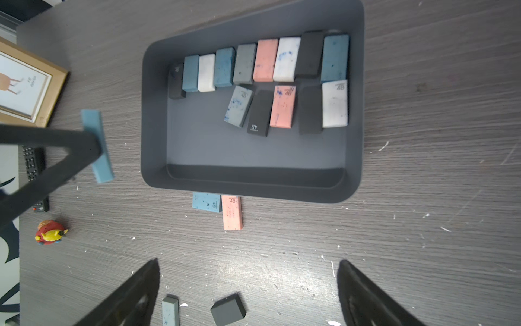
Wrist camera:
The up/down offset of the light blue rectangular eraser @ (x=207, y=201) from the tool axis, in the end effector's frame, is 6.8 cm down.
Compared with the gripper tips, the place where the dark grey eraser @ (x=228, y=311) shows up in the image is lower.
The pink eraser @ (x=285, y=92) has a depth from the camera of 21.3 cm.
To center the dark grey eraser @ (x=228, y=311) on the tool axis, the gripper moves 3.2 cm left and 18.1 cm down.
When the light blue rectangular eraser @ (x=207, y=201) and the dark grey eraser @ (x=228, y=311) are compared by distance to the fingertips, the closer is the light blue rectangular eraser.
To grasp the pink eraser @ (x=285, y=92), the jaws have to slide right.
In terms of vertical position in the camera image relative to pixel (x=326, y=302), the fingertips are further up.
